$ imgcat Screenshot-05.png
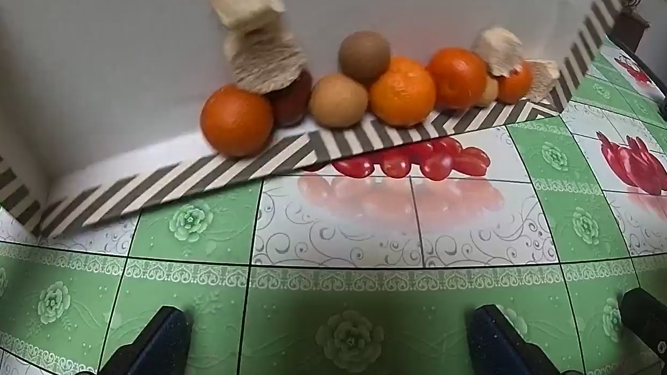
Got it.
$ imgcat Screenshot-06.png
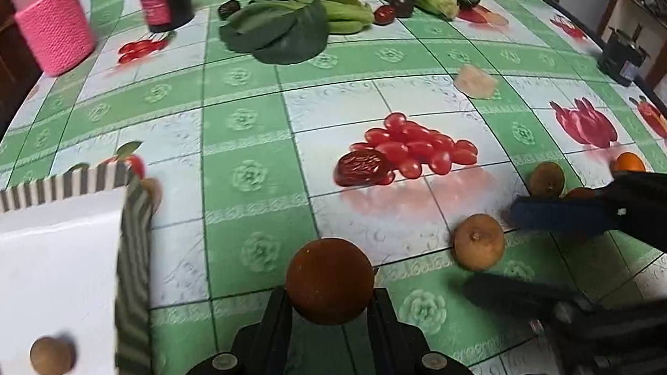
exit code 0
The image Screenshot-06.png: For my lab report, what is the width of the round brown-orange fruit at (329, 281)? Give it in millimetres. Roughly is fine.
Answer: 30 mm
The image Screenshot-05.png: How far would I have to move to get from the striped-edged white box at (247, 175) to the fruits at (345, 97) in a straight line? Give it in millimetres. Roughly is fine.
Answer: 56 mm
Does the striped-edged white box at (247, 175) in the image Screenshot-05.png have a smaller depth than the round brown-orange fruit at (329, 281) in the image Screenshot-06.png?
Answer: Nope
